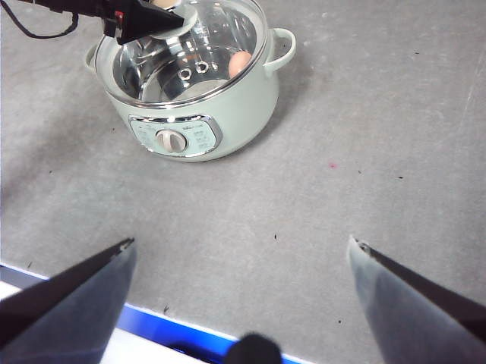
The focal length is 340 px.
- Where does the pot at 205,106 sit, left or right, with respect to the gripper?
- left
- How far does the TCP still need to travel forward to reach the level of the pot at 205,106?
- approximately 30.0 cm
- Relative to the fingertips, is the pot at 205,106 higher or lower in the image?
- higher
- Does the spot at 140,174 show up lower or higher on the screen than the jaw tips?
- higher
